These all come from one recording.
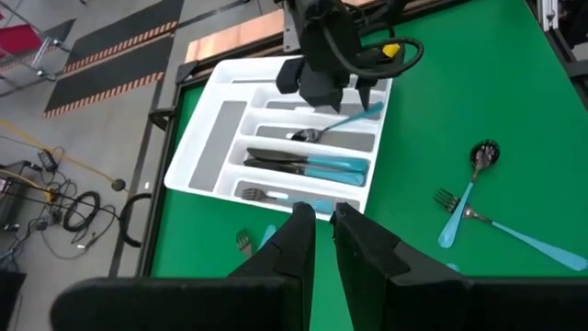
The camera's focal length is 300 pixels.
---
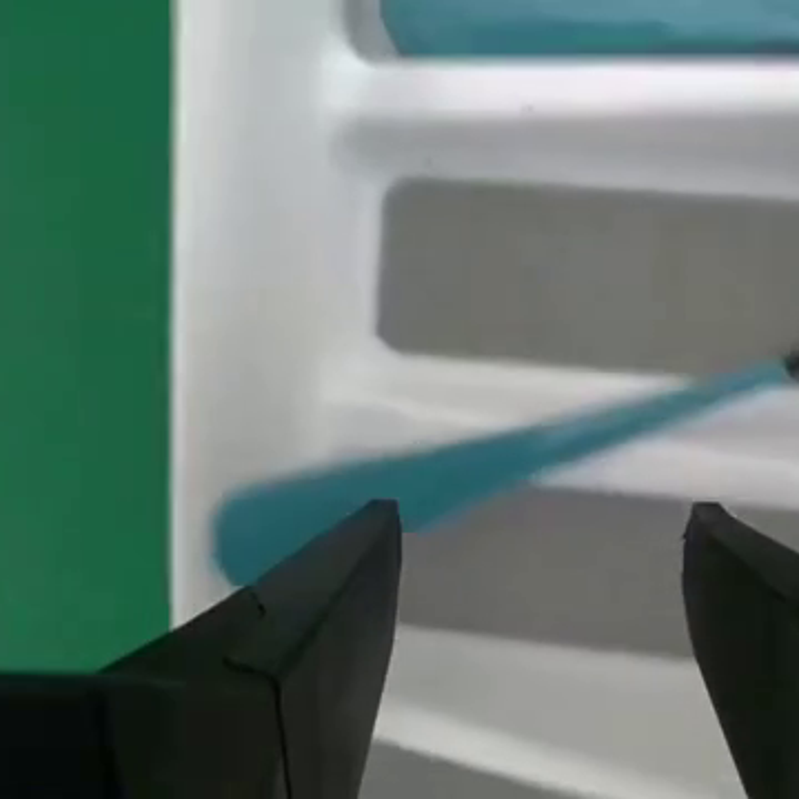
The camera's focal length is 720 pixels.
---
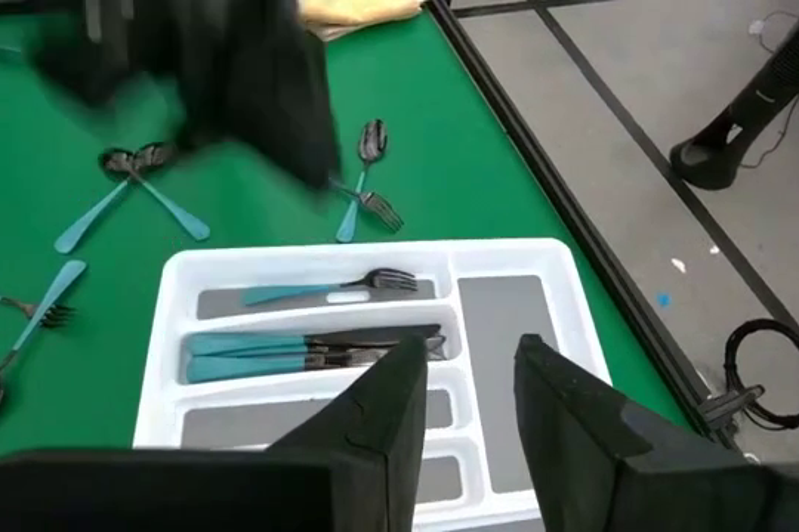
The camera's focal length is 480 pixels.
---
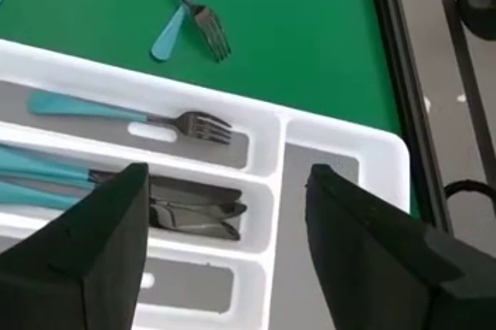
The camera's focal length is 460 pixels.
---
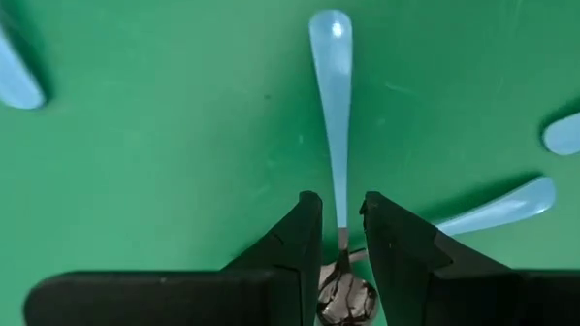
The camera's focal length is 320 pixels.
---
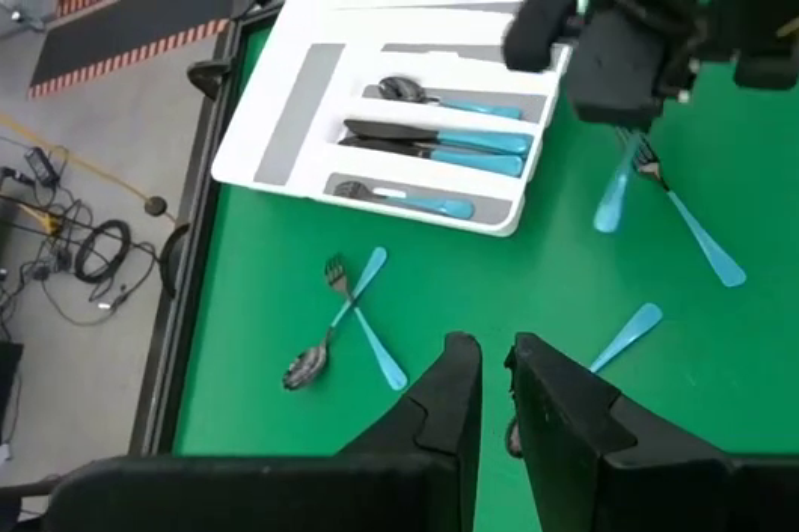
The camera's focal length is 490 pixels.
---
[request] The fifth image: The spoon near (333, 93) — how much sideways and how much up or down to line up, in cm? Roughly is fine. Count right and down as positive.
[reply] (0, -3)
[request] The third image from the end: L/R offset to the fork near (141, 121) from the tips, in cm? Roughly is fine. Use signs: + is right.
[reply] -5
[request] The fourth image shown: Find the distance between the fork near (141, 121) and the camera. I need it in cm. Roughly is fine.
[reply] 38
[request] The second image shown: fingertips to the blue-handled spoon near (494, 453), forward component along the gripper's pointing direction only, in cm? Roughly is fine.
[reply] 3
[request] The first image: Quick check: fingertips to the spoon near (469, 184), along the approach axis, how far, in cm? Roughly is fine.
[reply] 28
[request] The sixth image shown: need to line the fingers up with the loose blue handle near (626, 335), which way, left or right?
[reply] right
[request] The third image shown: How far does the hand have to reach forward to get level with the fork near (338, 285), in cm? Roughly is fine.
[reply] 34
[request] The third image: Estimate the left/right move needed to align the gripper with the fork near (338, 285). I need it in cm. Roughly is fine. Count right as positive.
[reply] -10
